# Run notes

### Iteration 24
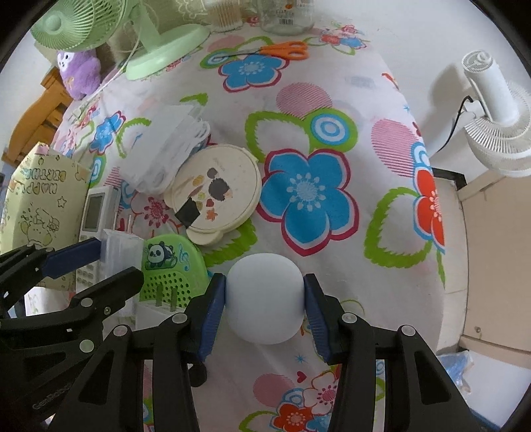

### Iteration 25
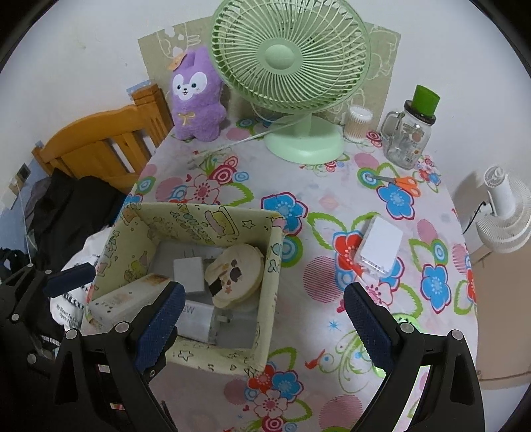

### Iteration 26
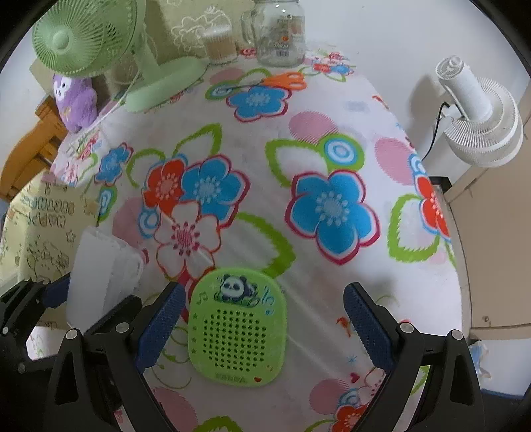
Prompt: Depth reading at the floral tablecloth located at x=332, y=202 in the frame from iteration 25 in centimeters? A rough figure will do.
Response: 32 centimetres

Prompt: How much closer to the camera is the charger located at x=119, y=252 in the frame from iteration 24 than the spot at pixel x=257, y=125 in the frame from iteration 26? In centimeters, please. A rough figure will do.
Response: 9 centimetres

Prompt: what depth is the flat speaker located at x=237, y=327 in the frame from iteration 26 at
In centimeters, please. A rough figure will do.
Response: 13 centimetres

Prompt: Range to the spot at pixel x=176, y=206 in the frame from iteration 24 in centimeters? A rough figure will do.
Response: 15 centimetres

